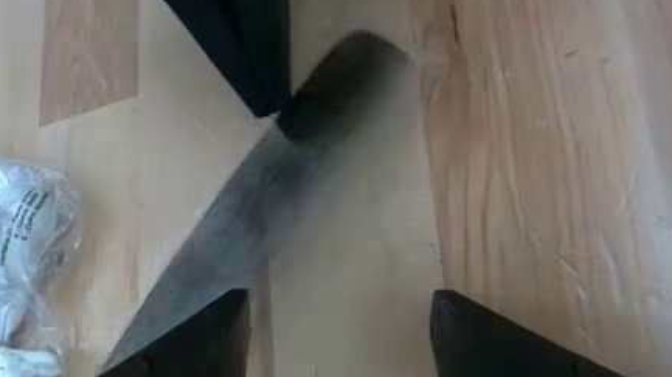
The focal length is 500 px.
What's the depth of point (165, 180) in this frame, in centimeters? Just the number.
14.8
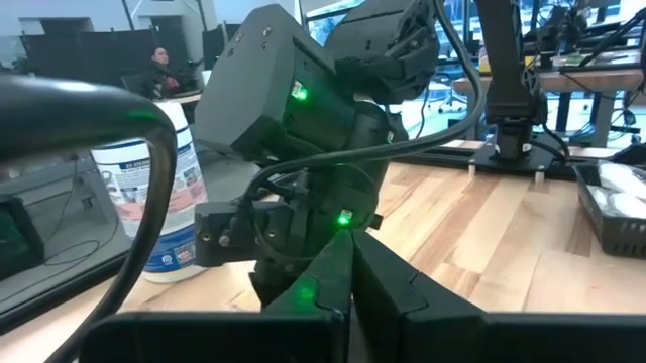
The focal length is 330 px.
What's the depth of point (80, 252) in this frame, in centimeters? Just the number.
237.2
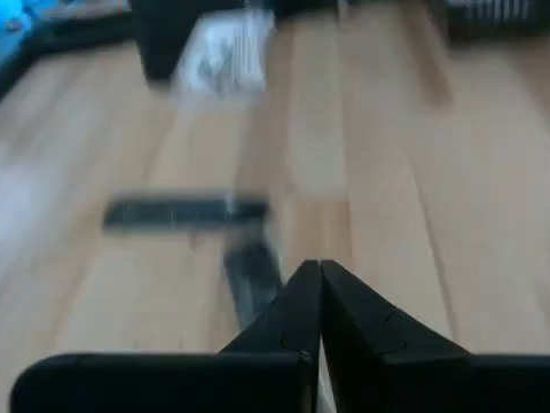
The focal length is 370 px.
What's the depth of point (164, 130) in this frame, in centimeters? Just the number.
34.2
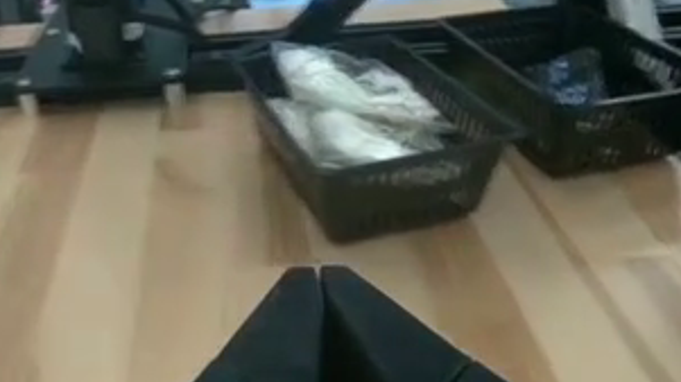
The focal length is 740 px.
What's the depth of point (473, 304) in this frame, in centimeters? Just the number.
35.0
